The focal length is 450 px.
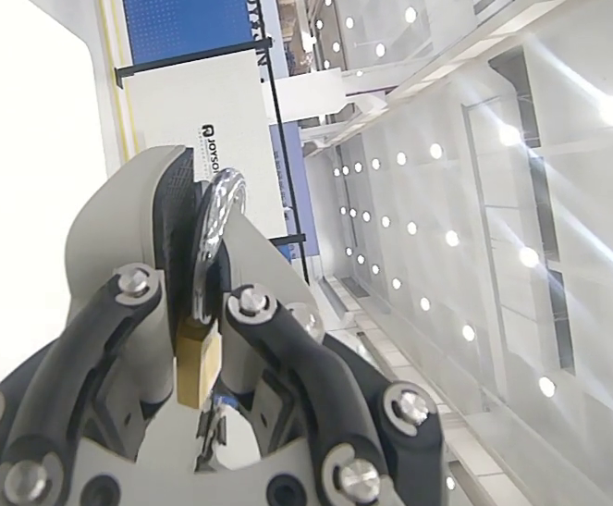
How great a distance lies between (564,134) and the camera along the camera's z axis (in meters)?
5.911

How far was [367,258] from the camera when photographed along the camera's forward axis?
9.208 metres

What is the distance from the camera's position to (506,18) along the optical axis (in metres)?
5.580

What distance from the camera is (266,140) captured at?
311.7cm

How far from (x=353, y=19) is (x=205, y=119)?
18.183 feet

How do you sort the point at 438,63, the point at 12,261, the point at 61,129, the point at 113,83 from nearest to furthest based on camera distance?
the point at 12,261
the point at 61,129
the point at 113,83
the point at 438,63

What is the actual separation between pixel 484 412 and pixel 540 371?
1390mm

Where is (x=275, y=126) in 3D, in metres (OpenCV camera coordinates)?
(-0.208, -0.919, 3.186)

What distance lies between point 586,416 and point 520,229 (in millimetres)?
2425

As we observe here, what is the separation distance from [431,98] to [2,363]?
781.5 centimetres

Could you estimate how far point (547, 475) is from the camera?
706.1 centimetres

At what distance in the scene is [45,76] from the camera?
47.2 cm

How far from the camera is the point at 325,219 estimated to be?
8.941 m

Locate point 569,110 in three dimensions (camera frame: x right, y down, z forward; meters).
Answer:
(3.139, -1.720, 5.786)

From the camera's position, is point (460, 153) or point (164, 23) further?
point (460, 153)

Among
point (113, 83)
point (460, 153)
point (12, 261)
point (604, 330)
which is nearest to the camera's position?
point (12, 261)

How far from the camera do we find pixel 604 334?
235.51 inches

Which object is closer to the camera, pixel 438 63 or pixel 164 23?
pixel 164 23

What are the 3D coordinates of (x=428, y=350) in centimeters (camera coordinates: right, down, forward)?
(212.5, 170.1, 880.8)

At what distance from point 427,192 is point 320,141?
81.72 inches

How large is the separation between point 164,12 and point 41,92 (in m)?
2.954

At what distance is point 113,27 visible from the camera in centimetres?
285.3
